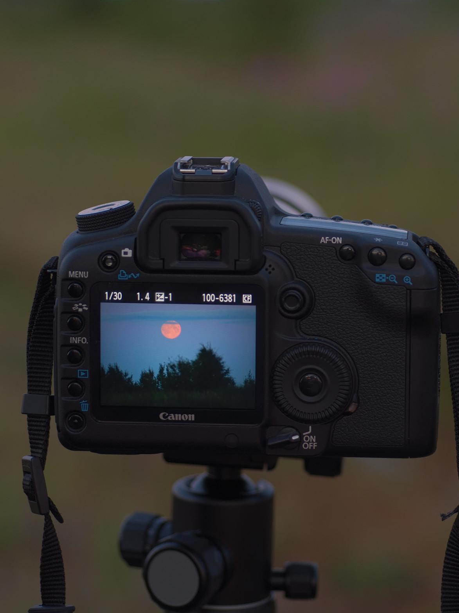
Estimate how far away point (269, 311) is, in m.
0.933
